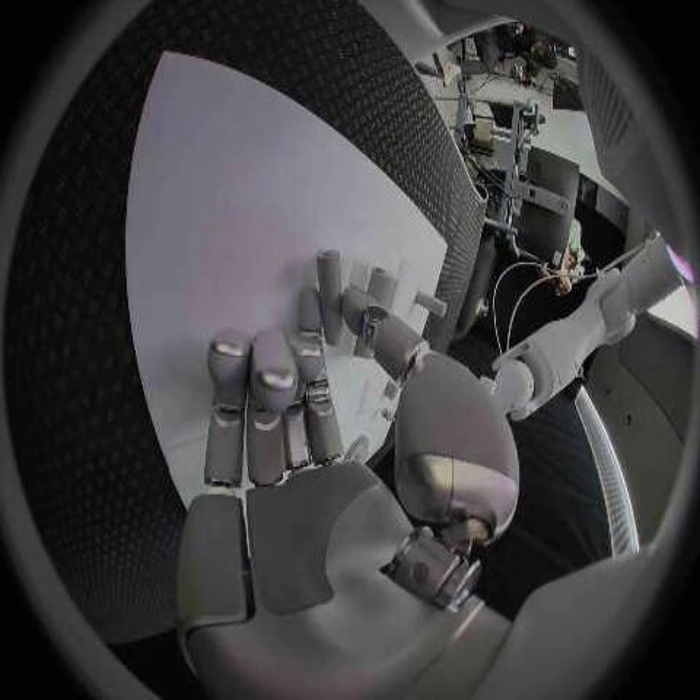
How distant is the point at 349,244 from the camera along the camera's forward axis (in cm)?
14.6

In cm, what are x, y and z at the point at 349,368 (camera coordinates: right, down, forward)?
(0.4, 1.7, 21.0)

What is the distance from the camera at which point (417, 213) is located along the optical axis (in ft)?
0.66

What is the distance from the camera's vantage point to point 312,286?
0.447 ft

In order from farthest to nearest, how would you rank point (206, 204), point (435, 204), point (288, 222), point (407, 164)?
point (435, 204) > point (407, 164) > point (288, 222) > point (206, 204)

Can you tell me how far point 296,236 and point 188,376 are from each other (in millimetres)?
95

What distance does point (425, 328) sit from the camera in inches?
14.54

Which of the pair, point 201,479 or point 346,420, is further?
point 346,420

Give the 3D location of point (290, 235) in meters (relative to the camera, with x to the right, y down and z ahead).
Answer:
(-0.034, -0.056, 0.110)

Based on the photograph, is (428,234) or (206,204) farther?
(428,234)

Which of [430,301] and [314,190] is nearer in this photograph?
[314,190]

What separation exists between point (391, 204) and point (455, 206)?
22.7 cm

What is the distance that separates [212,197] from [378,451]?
0.49 m

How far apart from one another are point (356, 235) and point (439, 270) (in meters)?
0.24

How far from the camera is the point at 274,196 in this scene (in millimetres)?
93

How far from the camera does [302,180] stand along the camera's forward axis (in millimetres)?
100

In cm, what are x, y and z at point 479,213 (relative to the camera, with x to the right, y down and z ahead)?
(38.1, -30.9, 42.7)

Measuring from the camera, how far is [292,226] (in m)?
0.11

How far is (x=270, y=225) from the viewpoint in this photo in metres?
0.10

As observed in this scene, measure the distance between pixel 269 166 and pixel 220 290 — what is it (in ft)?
0.20

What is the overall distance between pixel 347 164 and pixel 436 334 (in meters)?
0.42

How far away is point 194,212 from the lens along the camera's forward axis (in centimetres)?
6.7

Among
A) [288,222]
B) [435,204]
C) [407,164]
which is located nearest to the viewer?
[288,222]
